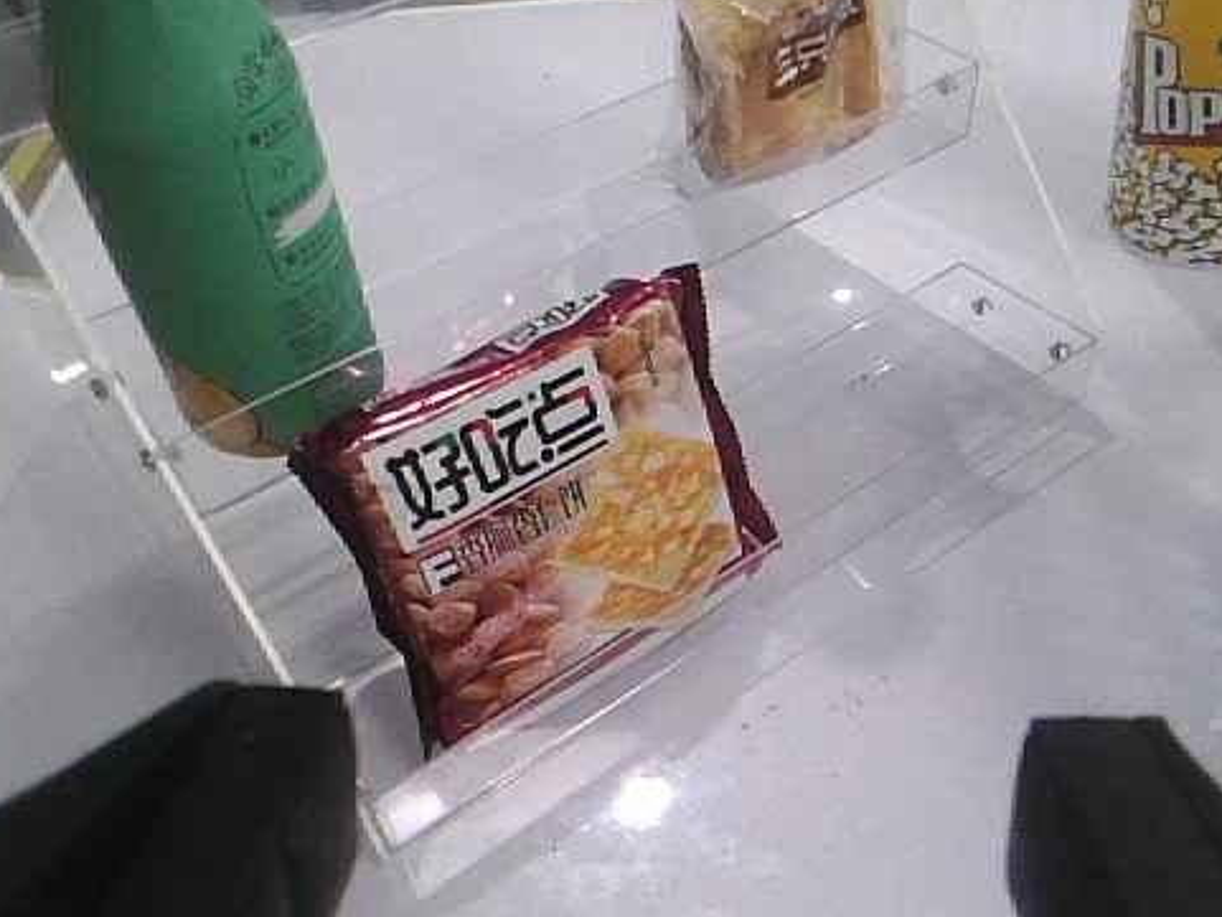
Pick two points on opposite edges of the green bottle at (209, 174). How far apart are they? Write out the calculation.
Real span ≈ 6.5 cm
Endpoints: (97, 226), (314, 127)
Apparent span = sqrt((314 - 97)^2 + (226 - 127)^2) = 239 px
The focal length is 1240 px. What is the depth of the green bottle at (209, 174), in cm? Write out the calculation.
Depth = focal length * real span / apparent span = 1240 * 6.5 / 239 = 33.7 cm
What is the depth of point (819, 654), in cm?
45.7
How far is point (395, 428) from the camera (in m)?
0.365
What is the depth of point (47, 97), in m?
0.328
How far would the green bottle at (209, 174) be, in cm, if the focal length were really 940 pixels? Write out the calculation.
Depth = focal length * real span / apparent span = 940 * 6.5 / 239 = 25.6 cm
